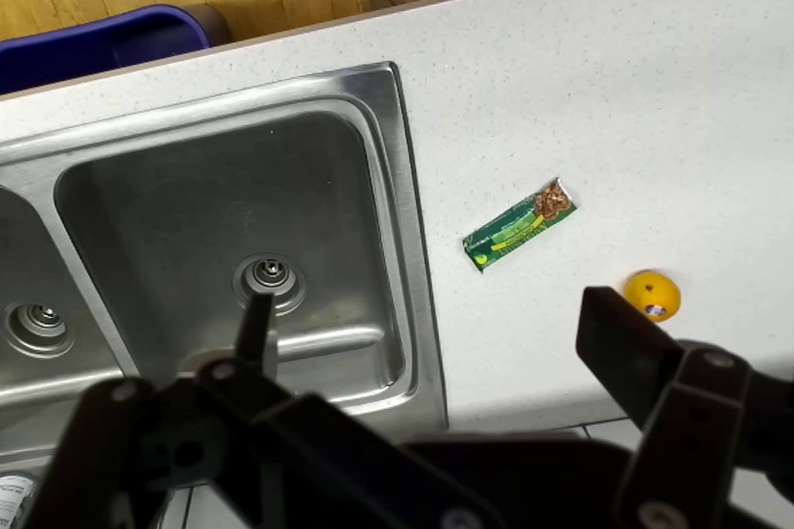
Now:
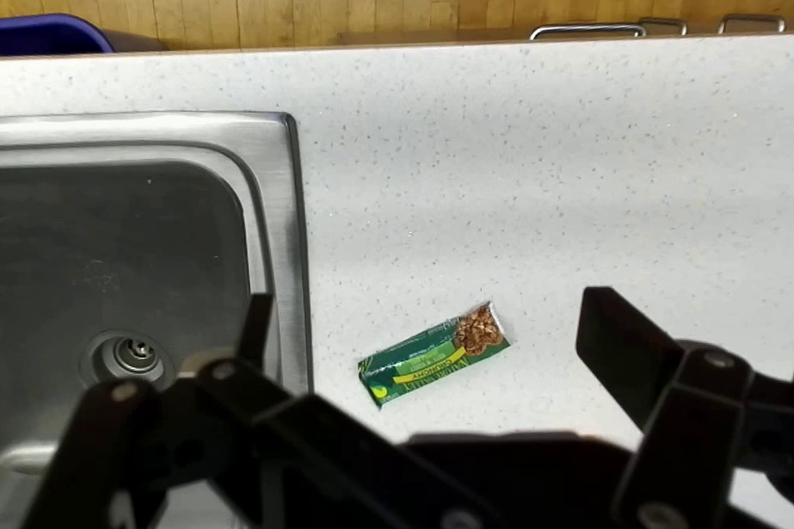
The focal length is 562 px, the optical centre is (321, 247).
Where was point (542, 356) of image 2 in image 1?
[602, 214]
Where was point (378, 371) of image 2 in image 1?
[479, 244]
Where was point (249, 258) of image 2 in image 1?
[371, 174]
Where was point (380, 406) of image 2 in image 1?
[482, 271]
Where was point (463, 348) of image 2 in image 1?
[541, 215]
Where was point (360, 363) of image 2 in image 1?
[463, 241]
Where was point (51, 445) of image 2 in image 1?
hidden
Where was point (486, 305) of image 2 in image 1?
[555, 180]
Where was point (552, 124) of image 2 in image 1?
[593, 32]
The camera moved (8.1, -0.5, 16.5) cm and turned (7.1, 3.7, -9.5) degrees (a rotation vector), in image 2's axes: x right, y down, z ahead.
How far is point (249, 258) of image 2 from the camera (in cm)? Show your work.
Same point in image 1: (371, 174)
Lens distortion: small
Corrected for the turn = (371, 174) rotated by (-7.1, -3.7, 9.5) degrees = (340, 250)
Shift in x = 340 − 249 = 91 px
Pixels from centre = 340 − 321 = 19 px
Depth = (focal length × move right − pixels from centre × move ahead) ÷ shift = (562 × 8.1 − 19 × 16.5) ÷ 91 = (4552.2 − 313.5) ÷ 91 = 4238.7 ÷ 91 = 46.6 cm
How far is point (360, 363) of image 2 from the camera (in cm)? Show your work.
Same point in image 1: (463, 241)
Lens distortion: small
Corrected for the turn = (463, 241) rotated by (-7.1, -3.7, 9.5) degrees = (419, 331)
Shift in x = 419 − 360 = 59 px
Pixels from centre = 419 − 321 = 98 px
Depth = (focal length × move right − pixels from centre × move ahead) ÷ shift = (562 × 8.1 − 98 × 16.5) ÷ 59 = (4552.2 − 1617) ÷ 59 = 2935.2 ÷ 59 = 49.7 cm
